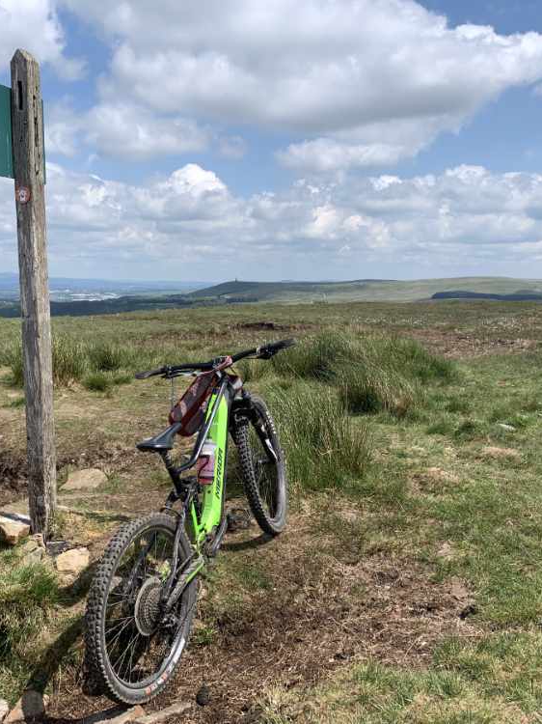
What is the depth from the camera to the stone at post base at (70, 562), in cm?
467.6
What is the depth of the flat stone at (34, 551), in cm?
474.6
